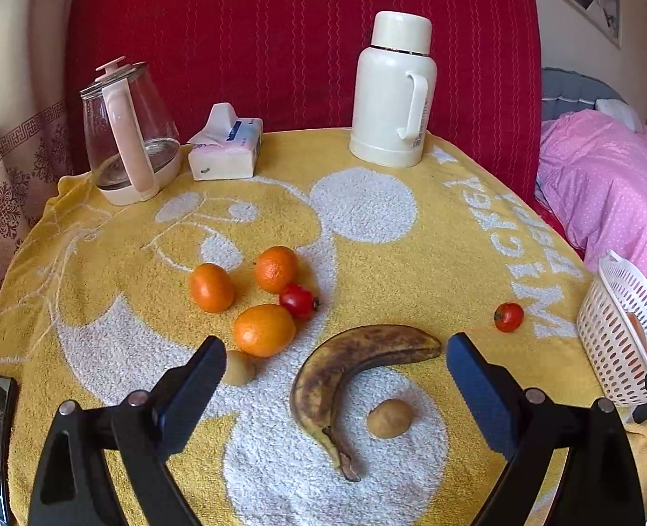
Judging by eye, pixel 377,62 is 32.0 centimeters from the camera.
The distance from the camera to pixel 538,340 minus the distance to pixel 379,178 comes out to -17.3 centimeters.
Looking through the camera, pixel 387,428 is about 15.0 centimeters away.
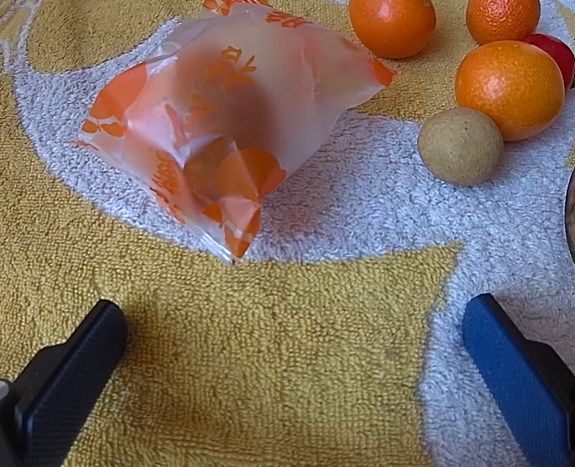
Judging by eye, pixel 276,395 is 10.2 centimeters from the camera.
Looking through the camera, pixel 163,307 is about 11.5 centimeters away.
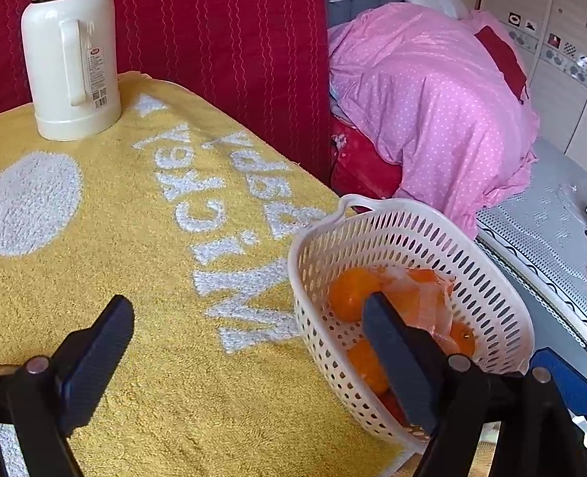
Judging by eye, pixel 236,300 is 23.2 centimeters from the camera.
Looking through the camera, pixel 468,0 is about 227.6 centimeters away.
